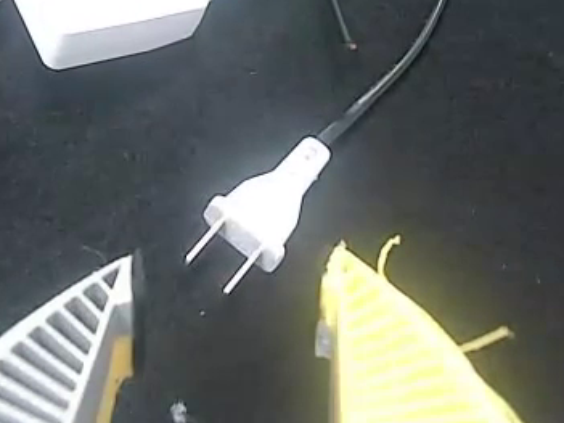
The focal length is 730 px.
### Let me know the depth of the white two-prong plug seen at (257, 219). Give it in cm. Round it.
roughly 19 centimeters

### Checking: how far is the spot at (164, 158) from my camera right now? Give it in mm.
roughly 204 millimeters

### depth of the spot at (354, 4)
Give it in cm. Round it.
roughly 24 centimeters

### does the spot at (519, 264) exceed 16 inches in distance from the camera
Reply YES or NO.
NO

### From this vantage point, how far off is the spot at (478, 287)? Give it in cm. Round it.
roughly 22 centimeters

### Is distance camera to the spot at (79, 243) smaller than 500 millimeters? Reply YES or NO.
YES

